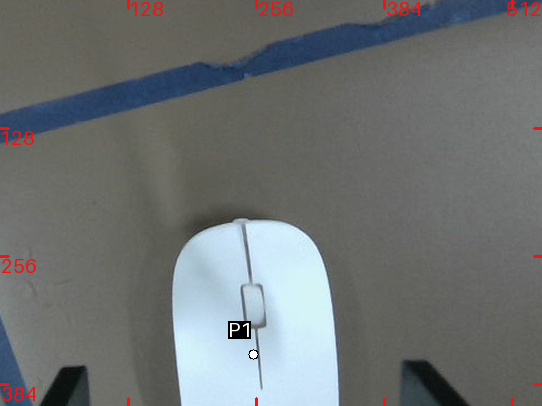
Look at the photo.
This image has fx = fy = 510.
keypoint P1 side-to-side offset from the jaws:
right by 0.6 cm
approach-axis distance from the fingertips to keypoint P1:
2.7 cm
